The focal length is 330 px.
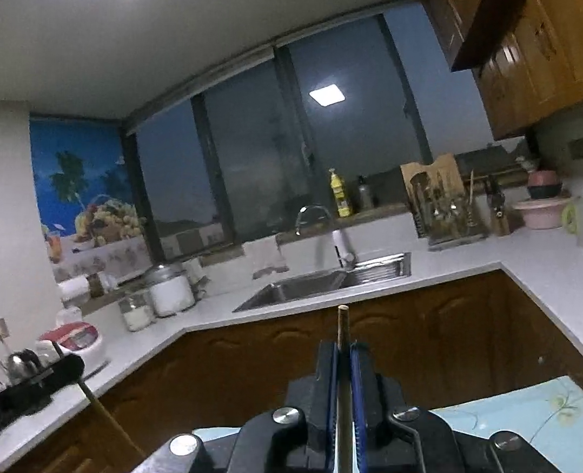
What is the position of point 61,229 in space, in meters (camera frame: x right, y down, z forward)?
(-1.402, -0.071, 1.664)

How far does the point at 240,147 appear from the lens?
82.88 inches

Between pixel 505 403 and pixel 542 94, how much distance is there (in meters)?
0.962

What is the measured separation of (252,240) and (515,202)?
1.546 metres

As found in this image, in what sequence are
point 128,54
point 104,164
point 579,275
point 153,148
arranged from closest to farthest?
point 579,275, point 128,54, point 104,164, point 153,148

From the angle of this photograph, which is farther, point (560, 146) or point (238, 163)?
point (238, 163)

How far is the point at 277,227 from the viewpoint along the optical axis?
2059 millimetres

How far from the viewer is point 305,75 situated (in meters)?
1.910

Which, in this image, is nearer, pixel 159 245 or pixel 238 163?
pixel 238 163

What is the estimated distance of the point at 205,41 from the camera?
1710mm

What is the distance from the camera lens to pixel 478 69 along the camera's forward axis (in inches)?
53.52

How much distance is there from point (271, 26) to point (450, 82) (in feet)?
3.613

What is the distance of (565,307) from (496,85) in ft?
3.683

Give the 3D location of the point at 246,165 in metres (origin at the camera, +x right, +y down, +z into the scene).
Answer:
(-0.296, -0.456, 2.103)

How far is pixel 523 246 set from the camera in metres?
1.069

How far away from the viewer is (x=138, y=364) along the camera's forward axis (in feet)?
3.943

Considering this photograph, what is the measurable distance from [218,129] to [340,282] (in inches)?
53.57

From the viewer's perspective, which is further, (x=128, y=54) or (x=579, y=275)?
(x=128, y=54)

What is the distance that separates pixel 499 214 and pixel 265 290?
1.247 m

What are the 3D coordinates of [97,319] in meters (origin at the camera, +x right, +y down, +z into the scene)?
(-1.120, 0.438, 1.617)

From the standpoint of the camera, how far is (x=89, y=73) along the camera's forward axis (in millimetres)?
1532

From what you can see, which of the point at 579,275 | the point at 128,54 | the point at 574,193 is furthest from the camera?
the point at 128,54

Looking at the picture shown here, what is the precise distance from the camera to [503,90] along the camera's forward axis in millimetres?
1133
